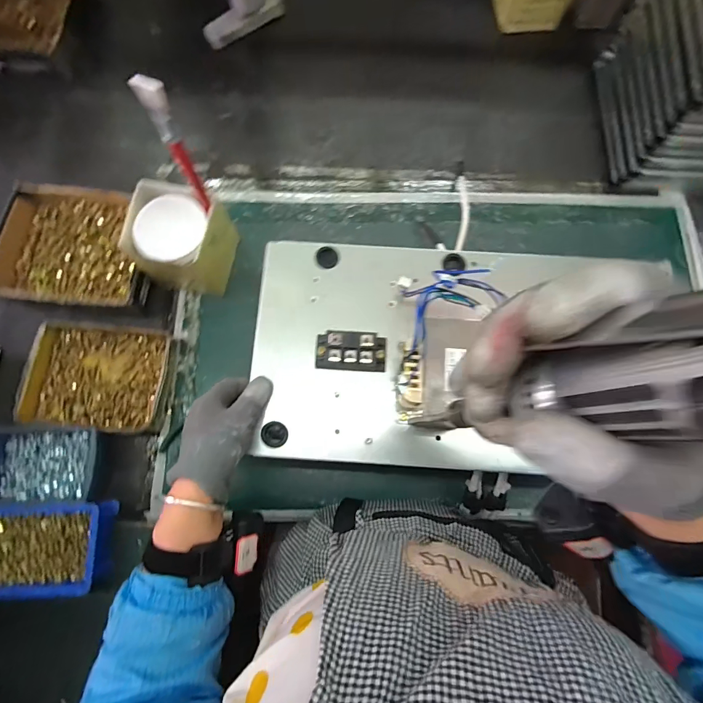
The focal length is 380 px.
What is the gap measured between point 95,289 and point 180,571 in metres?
0.421

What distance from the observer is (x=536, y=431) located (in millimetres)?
134

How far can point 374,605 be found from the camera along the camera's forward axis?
24.4 cm

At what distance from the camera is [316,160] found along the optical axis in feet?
2.146

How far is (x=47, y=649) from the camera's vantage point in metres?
0.516

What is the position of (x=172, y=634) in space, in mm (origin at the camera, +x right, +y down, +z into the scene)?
(-145, 229, 310)

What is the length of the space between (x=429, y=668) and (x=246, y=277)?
0.531 m

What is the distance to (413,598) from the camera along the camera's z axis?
0.831 feet

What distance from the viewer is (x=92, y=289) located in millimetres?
554

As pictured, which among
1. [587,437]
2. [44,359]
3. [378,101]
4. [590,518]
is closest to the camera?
[587,437]

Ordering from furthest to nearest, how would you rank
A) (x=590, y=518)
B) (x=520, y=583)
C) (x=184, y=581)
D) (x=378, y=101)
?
(x=378, y=101)
(x=184, y=581)
(x=520, y=583)
(x=590, y=518)

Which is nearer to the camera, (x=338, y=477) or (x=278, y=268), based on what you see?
(x=278, y=268)

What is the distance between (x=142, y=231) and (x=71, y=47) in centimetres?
43.4

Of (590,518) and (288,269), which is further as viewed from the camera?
(288,269)

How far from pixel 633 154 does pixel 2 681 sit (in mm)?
1138

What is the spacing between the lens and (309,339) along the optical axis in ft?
1.453

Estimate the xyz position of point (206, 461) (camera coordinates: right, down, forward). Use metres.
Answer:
(-0.136, 0.104, 0.360)

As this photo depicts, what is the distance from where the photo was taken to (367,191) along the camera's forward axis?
0.643 m

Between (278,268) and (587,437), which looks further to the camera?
(278,268)

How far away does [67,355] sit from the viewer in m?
0.542

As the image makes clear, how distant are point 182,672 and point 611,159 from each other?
882 mm

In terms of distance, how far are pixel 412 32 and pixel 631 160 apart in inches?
18.70

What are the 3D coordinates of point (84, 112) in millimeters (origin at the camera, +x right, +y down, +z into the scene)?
(-465, -416, 668)
